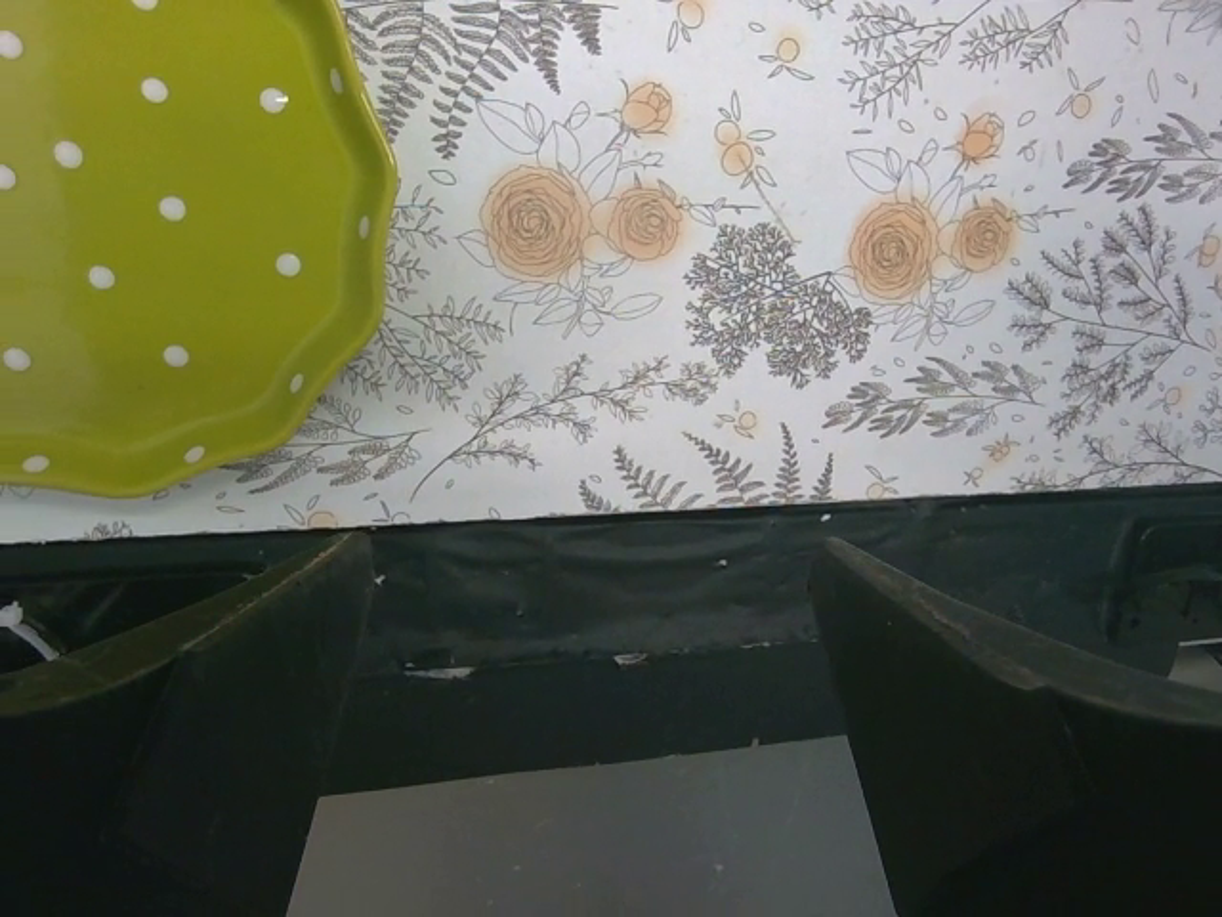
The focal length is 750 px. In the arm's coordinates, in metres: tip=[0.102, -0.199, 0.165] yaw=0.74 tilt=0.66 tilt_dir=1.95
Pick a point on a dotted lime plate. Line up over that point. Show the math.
Dotted lime plate: pixel (197, 167)
Going straight down, the gripper lands at: (489, 413)
Error right in the picture: about -0.091 m
Error up in the picture: about 0.086 m
Picture right, in the arm's axes = (cos(yaw), sin(yaw)) = (cos(0.74), sin(0.74)) = (0.738, 0.674)
Picture up, in the arm's axes = (-sin(yaw), cos(yaw)) = (-0.674, 0.738)
Move = error right * picture right + error up * picture up = -0.091 * (0.738, 0.674) + 0.086 * (-0.674, 0.738) = (-0.125, 0.002) m
Goal = tip + move = (0.102, -0.199) + (-0.125, 0.002) = (-0.023, -0.197) m
Length of the move = sqrt((-0.125)^2 + 0.002^2) = 0.125 m
Lined up before the move (within 0.02 m)? 0.125 >= 0.02, so no
